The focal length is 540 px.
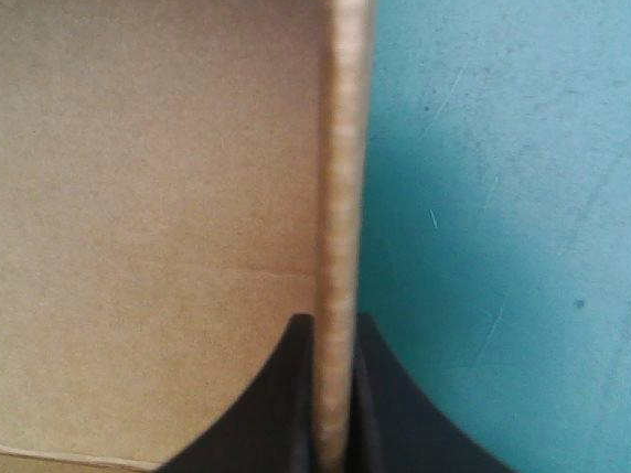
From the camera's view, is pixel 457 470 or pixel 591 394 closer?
pixel 457 470

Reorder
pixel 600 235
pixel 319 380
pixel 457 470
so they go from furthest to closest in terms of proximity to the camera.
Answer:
pixel 600 235
pixel 319 380
pixel 457 470

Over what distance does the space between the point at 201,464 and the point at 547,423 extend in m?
0.230

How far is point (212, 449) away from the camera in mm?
72

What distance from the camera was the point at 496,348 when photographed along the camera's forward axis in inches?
10.29

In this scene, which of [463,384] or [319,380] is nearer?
[319,380]

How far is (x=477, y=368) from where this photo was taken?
0.264 metres

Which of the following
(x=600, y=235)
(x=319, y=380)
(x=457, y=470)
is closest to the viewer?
(x=457, y=470)

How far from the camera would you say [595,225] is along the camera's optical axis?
24.7 cm

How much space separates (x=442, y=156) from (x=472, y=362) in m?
0.101

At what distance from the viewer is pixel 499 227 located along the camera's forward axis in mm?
260

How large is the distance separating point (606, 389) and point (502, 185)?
10.2cm

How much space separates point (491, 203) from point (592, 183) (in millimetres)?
45

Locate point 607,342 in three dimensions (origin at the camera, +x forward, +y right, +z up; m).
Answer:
(0.246, 0.131, -0.047)

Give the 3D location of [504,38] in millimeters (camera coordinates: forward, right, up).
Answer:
(258, 91, 95)

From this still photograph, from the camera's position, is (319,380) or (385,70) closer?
(319,380)

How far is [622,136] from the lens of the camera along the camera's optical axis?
24.3 cm

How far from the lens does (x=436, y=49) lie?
0.268 meters

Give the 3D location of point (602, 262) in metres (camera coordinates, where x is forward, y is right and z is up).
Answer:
(0.246, 0.130, -0.012)

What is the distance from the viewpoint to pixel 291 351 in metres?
0.101

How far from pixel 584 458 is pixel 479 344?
6.5 cm

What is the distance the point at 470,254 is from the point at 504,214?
0.025 metres

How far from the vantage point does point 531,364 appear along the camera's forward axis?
10.10 inches
